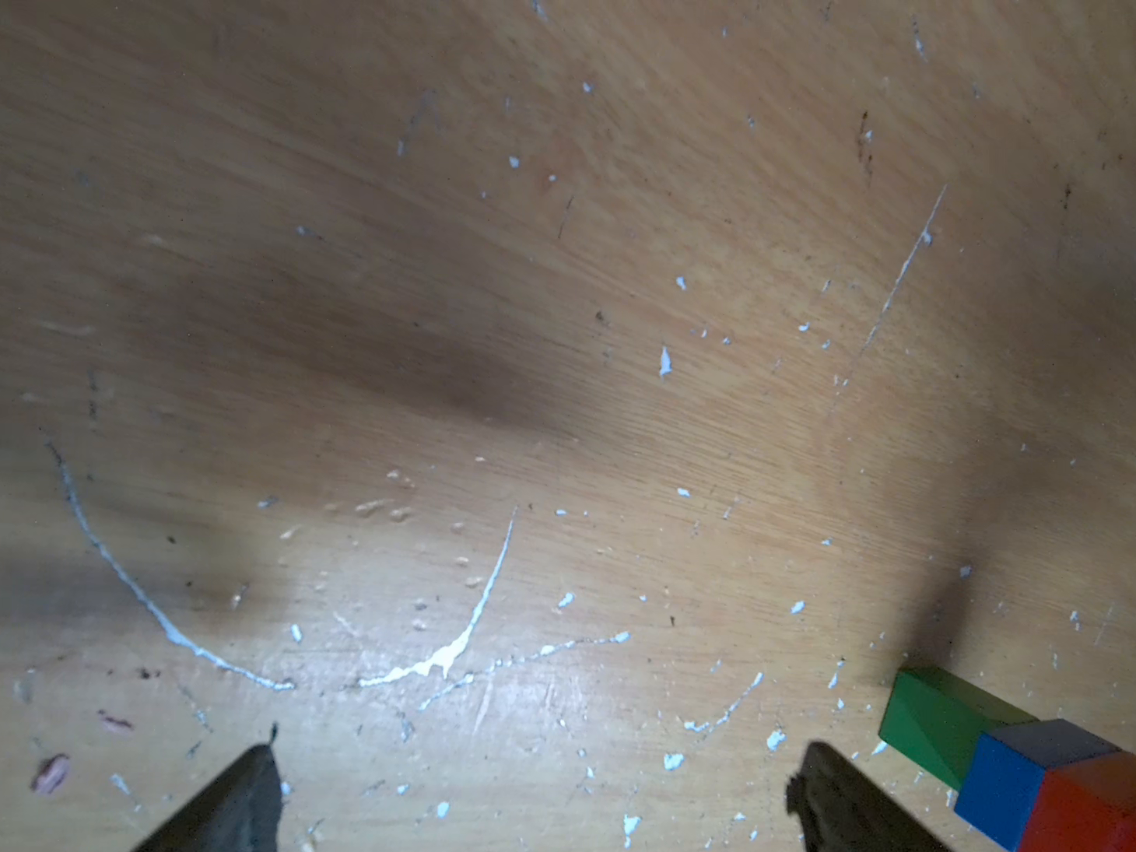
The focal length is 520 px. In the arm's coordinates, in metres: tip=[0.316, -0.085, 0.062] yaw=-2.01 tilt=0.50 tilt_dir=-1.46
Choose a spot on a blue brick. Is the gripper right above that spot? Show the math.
Blue brick: pixel (1020, 750)
Where the gripper would land: (443, 629)
Offset right in the image ≈ 0.190 m
Offset up in the image ≈ -0.060 m
Image right, in the arm's axes = (cos(yaw), sin(yaw)) = (cos(-2.01), sin(-2.01)) = (-0.425, -0.905)
Image up, in the arm's axes = (-sin(yaw), cos(yaw)) = (0.905, -0.425)
Move = offset right × image right + offset up × image up = 0.190 × (-0.425, -0.905) + (-0.060) × (0.905, -0.425) = (-0.135, -0.146) m
Target = tip + move = (0.316, -0.085) + (-0.135, -0.146) = (0.181, -0.231) m
Length of the move = √((-0.135)² + (-0.146)²) = 0.199 m
Lined up (within 0.02 m)? 0.199 ≥ 0.02, so no
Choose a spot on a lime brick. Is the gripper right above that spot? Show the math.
Lime brick: pixel (942, 711)
Where the gripper would land: (443, 629)
Offset right in the image ≈ 0.199 m
Offset up in the image ≈ -0.067 m
Image right, in the arm's axes = (cos(yaw), sin(yaw)) = (cos(-2.01), sin(-2.01)) = (-0.425, -0.905)
Image up, in the arm's axes = (-sin(yaw), cos(yaw)) = (0.905, -0.425)
Move = offset right × image right + offset up × image up = 0.199 × (-0.425, -0.905) + (-0.067) × (0.905, -0.425) = (-0.145, -0.152) m
Target = tip + move = (0.316, -0.085) + (-0.145, -0.152) = (0.171, -0.237) m
Length of the move = √((-0.145)² + (-0.152)²) = 0.210 m
Lined up (within 0.02 m)? 0.210 ≥ 0.02, so no
